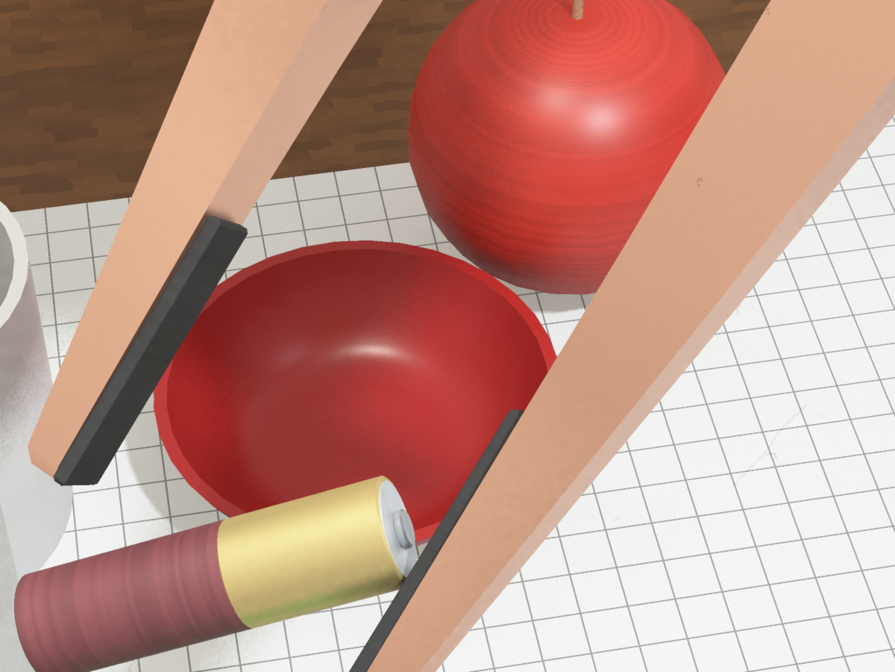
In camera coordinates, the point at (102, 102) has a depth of 185.8 cm.
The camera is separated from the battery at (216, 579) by 28.3 cm.
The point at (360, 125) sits 184.0 cm from the camera.
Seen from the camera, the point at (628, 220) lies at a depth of 53.4 cm.
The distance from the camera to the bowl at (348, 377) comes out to 55.4 cm.
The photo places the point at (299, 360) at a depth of 55.5 cm.
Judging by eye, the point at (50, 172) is 180.3 cm from the camera.
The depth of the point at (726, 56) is 189.9 cm.
